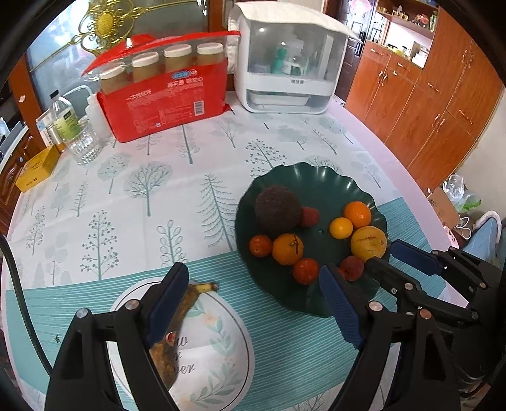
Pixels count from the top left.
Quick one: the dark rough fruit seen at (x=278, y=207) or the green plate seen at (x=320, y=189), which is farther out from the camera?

the green plate

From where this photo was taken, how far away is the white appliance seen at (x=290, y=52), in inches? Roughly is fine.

13 in

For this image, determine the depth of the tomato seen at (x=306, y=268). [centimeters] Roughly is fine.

21 cm

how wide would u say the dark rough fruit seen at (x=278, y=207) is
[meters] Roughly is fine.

0.06 m

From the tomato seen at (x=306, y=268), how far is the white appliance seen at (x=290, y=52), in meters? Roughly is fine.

0.45 m

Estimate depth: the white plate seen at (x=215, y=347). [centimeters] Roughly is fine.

19 cm

